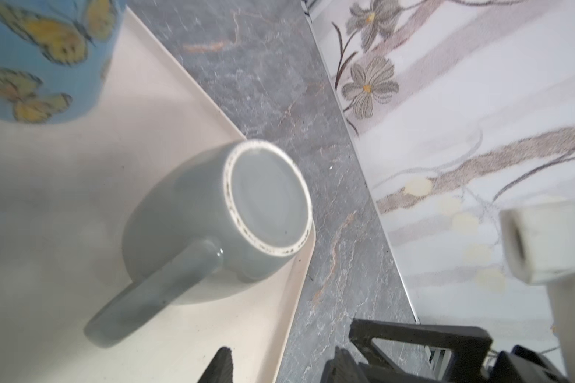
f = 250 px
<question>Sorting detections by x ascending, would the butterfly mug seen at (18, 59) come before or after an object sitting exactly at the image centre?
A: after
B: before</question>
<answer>B: before</answer>
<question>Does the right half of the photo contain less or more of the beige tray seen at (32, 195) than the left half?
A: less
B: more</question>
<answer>A: less</answer>
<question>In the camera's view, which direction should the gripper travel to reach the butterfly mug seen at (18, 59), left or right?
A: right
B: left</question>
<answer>B: left</answer>
